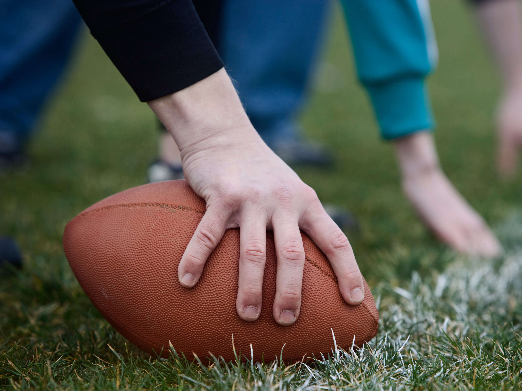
Q: Which has the lower depth value, the brown leather football at (207, 310) or the dark shoe at (304, 152)?
A: The brown leather football.
Q: Please estimate the real-world length of the brown leather football at (207, 310), taking its longest visible dimension.
A: About 27.6 centimeters.
